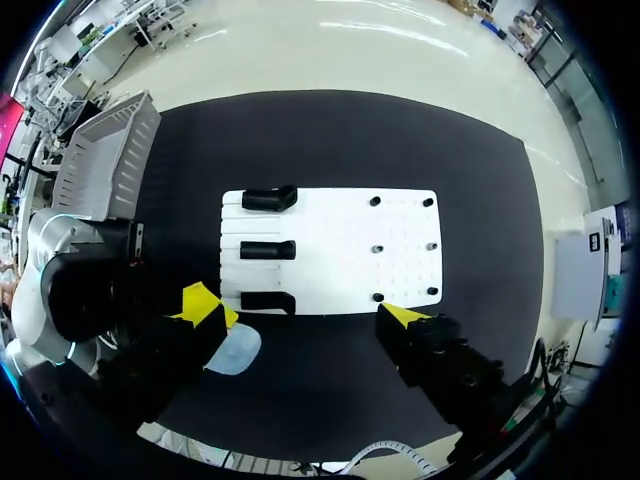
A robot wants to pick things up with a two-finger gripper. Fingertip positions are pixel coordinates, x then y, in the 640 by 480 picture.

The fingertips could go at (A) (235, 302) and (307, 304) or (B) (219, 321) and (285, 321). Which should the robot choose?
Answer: A

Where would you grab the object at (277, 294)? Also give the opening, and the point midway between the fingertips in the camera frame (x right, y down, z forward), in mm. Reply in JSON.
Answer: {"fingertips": [[269, 282], [270, 316]], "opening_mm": 42, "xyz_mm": [-45, 78, 238]}

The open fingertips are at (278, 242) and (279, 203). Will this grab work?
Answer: No

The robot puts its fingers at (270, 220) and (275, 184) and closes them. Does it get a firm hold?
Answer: Yes

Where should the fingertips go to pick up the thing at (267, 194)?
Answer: [[271, 185], [271, 221]]

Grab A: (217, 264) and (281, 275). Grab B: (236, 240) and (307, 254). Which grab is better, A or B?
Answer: B

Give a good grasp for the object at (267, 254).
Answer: [[270, 234], [270, 269]]

